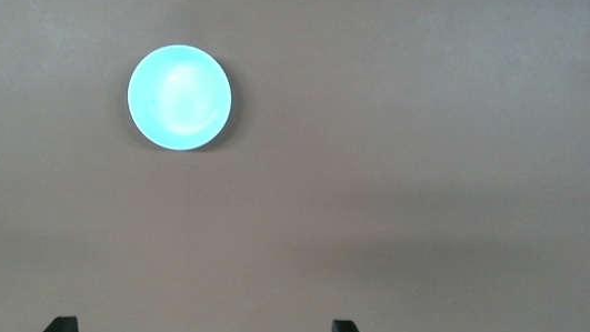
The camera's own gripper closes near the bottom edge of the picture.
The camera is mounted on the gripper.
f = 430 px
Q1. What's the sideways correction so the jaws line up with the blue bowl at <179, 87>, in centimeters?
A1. About 5.7 centimeters to the left.

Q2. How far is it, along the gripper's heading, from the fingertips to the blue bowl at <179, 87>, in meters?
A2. About 0.383 meters.

